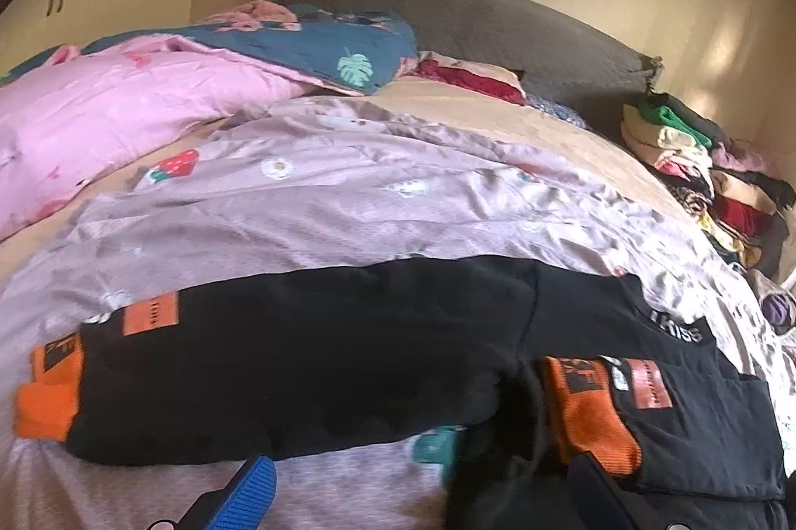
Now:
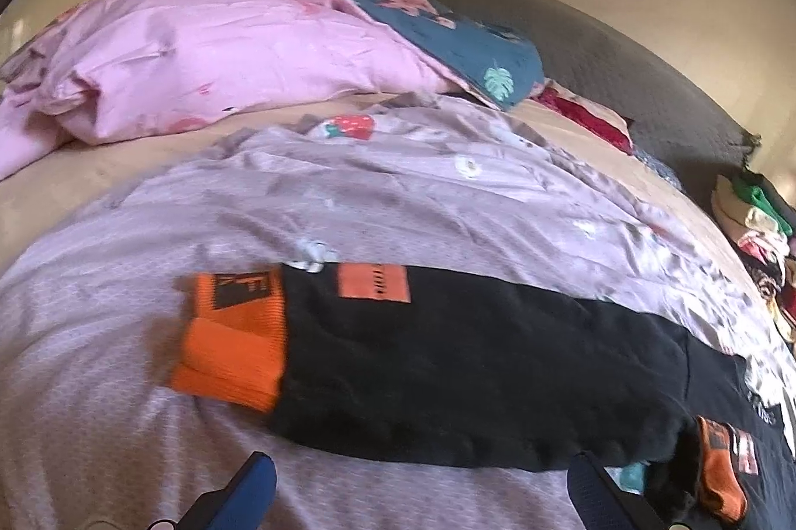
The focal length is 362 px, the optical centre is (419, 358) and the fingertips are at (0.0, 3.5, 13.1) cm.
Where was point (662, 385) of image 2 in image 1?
[476, 334]
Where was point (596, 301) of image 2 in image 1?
[392, 262]
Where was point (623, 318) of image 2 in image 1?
[426, 270]
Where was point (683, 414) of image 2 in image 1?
[502, 363]
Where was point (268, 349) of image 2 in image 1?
[67, 395]
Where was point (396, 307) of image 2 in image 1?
[166, 331]
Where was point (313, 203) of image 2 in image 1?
[125, 256]
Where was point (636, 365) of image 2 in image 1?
[433, 320]
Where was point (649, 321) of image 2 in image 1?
[470, 264]
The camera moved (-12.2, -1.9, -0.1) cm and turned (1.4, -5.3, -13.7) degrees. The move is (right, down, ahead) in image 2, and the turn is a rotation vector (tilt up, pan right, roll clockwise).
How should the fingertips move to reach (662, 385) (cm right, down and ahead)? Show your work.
Same point in image 1: (476, 334)
Lens distortion: too large to triangulate
Estimated depth: about 22.4 cm
Right of the camera: about 18.2 cm
Down from the camera: about 2.0 cm
Offset = (right, down, depth) - fingertips = (18.2, 2.0, 22.4) - (0.0, 3.5, 13.1) = (18.2, -1.5, 9.3) cm
Is that point where the fingertips would close? no
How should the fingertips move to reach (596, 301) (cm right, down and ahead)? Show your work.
Same point in image 1: (392, 262)
Lens distortion: too large to triangulate
Estimated depth: about 26.1 cm
Right of the camera: about 14.1 cm
Down from the camera: about -4.5 cm
Offset = (right, down, depth) - fingertips = (14.1, -4.5, 26.1) - (0.0, 3.5, 13.1) = (14.1, -8.0, 13.0) cm
Is that point where the fingertips would close? no
